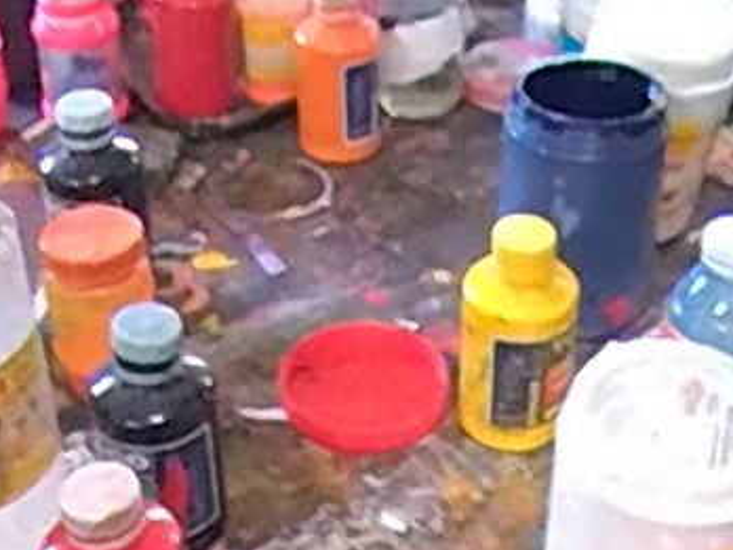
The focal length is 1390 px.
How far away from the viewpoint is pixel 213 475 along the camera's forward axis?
0.689 meters

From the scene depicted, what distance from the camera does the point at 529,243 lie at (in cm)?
71.4

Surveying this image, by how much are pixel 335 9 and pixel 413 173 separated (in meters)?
0.132

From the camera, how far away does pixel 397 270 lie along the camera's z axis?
3.010 ft

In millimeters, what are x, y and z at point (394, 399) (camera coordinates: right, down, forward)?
(16, 71, 790)

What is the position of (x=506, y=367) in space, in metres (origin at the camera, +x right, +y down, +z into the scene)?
(0.075, 0.049, 0.736)

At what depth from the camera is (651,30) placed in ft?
2.823

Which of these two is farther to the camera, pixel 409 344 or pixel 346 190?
pixel 346 190

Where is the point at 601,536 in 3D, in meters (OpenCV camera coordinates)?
(0.096, 0.107, 0.564)

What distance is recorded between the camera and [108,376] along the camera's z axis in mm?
674

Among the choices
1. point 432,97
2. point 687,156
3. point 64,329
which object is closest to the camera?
point 64,329

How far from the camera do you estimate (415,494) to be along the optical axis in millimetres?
741

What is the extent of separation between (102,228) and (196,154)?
26.7cm

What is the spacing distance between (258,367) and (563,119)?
23.3 cm

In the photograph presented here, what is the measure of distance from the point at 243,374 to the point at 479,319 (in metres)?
0.166

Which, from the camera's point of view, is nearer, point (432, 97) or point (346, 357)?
point (346, 357)

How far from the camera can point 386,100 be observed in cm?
106.6

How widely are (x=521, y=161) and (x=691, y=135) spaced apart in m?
0.138

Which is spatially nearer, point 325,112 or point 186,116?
point 325,112

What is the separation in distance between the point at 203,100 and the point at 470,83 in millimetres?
220

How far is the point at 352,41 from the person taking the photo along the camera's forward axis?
100.0 cm

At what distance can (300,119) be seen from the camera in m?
1.028

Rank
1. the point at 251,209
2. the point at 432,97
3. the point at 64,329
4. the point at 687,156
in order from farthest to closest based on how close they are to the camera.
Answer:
the point at 432,97, the point at 251,209, the point at 687,156, the point at 64,329
